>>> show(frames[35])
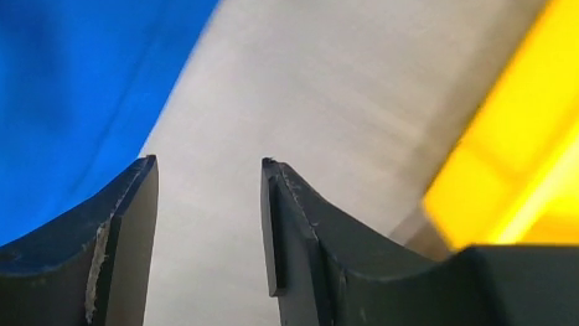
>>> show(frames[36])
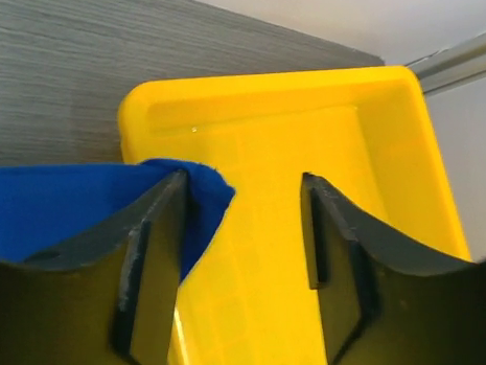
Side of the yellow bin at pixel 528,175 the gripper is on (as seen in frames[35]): left
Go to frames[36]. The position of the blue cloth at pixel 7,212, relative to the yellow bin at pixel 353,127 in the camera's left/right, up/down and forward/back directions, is 8.1 in left, 1.8 in down and 7.1 in back.
